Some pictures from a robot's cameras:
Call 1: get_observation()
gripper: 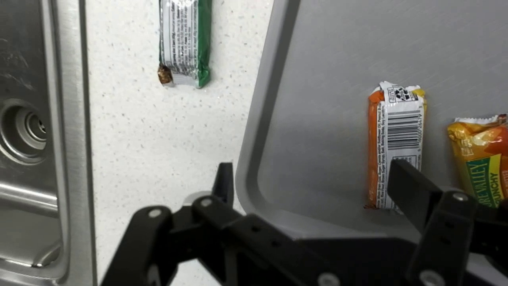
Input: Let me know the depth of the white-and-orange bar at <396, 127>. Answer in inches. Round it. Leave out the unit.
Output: 9
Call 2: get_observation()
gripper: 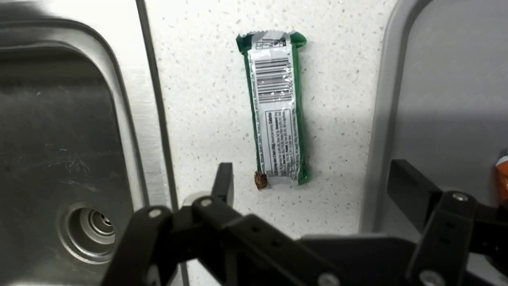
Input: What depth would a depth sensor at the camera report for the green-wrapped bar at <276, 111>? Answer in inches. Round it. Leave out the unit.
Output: 9
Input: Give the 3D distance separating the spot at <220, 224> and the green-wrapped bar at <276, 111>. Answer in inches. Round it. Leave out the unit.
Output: 5
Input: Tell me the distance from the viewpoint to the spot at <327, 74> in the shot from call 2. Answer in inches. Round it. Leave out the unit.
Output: 9
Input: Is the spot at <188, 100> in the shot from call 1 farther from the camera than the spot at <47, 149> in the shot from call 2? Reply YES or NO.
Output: NO
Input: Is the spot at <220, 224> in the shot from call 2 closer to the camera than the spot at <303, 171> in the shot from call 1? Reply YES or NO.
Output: YES
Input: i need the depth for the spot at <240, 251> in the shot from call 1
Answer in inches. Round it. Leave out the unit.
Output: 4
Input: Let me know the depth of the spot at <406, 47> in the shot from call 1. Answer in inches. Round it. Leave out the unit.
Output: 9
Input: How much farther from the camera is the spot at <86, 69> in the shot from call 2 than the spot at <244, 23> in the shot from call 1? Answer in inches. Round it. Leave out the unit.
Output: 5
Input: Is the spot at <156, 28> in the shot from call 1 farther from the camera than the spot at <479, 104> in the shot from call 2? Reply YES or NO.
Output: YES
